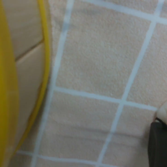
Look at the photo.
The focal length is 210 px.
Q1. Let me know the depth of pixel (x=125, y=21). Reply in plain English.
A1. 10.5 cm.

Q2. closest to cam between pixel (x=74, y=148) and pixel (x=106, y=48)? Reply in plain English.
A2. Pixel (x=106, y=48).

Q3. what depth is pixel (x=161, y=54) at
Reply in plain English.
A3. About 11.1 cm.

